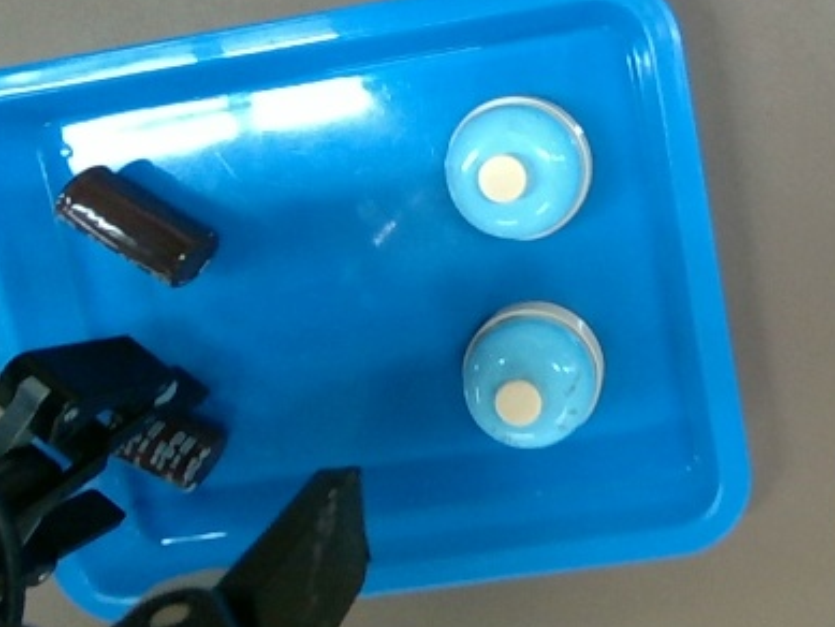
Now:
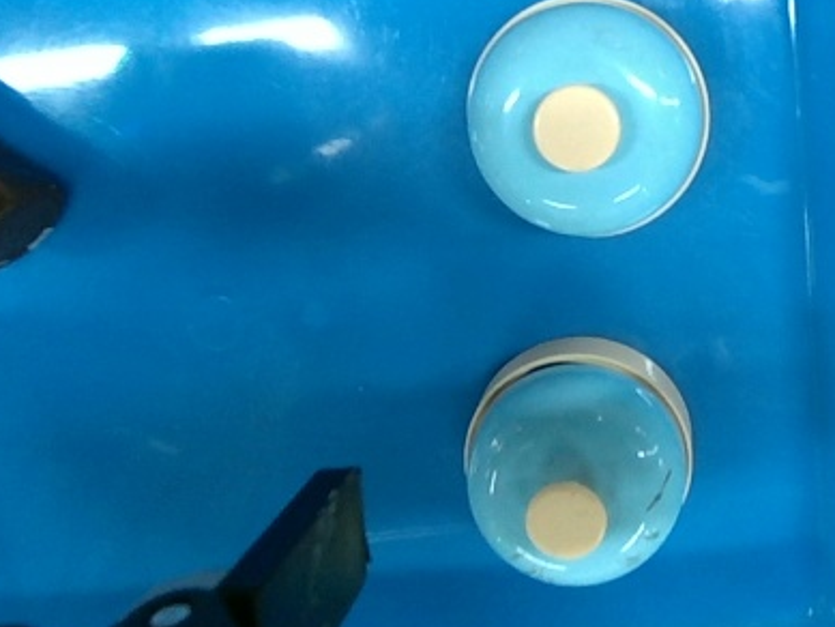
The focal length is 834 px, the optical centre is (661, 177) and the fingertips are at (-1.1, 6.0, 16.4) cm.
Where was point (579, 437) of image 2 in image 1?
[525, 356]
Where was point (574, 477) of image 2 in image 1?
[521, 378]
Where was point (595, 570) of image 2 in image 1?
[540, 434]
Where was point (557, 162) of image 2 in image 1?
[494, 198]
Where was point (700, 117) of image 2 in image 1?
[580, 163]
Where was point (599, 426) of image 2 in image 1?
[536, 348]
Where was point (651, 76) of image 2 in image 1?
[545, 144]
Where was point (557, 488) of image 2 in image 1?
[511, 384]
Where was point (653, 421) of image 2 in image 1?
[569, 345]
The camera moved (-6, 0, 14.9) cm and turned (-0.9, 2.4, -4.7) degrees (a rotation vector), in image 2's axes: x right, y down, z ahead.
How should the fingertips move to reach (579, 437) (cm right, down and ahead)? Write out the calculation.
Same point in image 1: (525, 356)
Lens distortion: small
Corrected for the turn = (525, 356) rotated by (0.9, -2.4, 4.7) degrees = (476, 331)
Disparity in y = 331 - 437 = -106 px
Pixels from centre = 331 - 177 = 154 px
Depth = (focal length * move down - pixels from centre * move ahead) / disparity = (834 * 0 - 154 * 14.9) / (-106) = (0 - 2294.6) / (-106) = -2294.6 / (-106) = 21.6 cm
Right of the camera = (x - centre x) * depth / focal length = (579 - 661) * 21.6 / 834 = -2.1 cm
Down from the camera = (y - centre y) * depth / focal length = (437 - 177) * 21.6 / 834 = 6.7 cm
Offset = (right, down, depth) - fingertips = (-2.1, 6.7, 21.6) - (-1.1, 6.0, 16.4) = (-1.0, 0.7, 5.2) cm
Is that point where the fingertips would close? no
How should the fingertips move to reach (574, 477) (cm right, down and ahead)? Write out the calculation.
Same point in image 1: (521, 378)
Lens distortion: small
Corrected for the turn = (521, 378) rotated by (0.9, -2.4, 4.7) degrees = (470, 352)
Disparity in y = 352 - 477 = -125 px
Pixels from centre = 352 - 177 = 175 px
Depth = (focal length * move down - pixels from centre * move ahead) / disparity = (834 * 0 - 175 * 14.9) / (-125) = (0 - 2607.5) / (-125) = -2607.5 / (-125) = 20.9 cm
Right of the camera = (x - centre x) * depth / focal length = (574 - 661) * 20.9 / 834 = -2.2 cm
Down from the camera = (y - centre y) * depth / focal length = (477 - 177) * 20.9 / 834 = 7.5 cm
Offset = (right, down, depth) - fingertips = (-2.2, 7.5, 20.9) - (-1.1, 6.0, 16.4) = (-1.1, 1.5, 4.5) cm
Is that point where the fingertips would close? no
